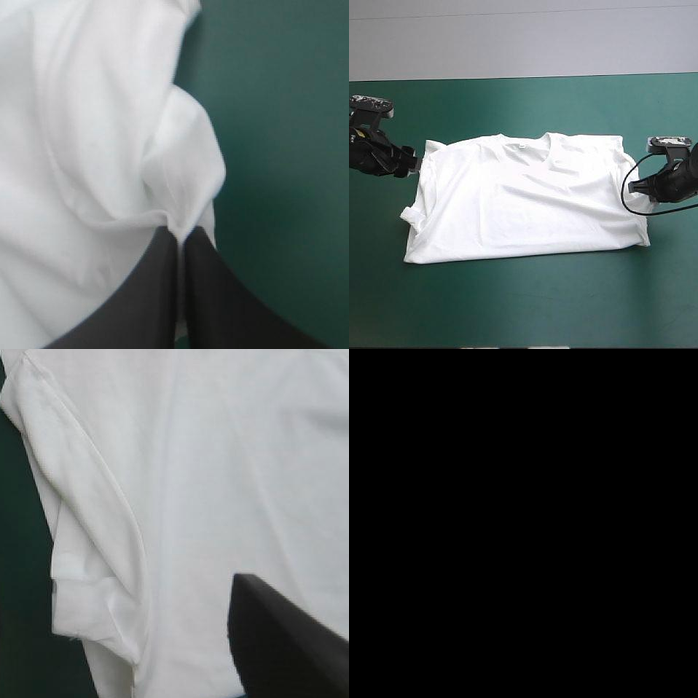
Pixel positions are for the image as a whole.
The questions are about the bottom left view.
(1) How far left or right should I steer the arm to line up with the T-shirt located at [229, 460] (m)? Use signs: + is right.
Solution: 0.088
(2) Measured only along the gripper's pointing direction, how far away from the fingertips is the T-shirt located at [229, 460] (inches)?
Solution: 8.3
